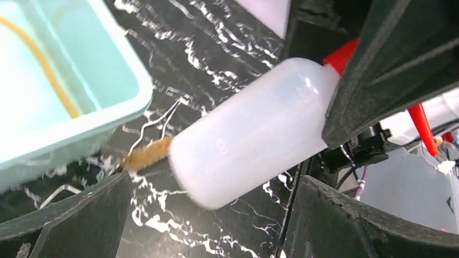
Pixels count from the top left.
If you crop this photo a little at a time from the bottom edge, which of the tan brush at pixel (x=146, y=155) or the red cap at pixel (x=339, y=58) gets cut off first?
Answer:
the tan brush
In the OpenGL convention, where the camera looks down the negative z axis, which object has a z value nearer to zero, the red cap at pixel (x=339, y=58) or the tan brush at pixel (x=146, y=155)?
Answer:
the red cap
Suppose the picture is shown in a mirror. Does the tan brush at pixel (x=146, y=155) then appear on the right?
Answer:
yes
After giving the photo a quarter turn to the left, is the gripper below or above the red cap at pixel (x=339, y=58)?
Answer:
below
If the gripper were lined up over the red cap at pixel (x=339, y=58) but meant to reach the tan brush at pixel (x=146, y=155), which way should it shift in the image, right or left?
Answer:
left
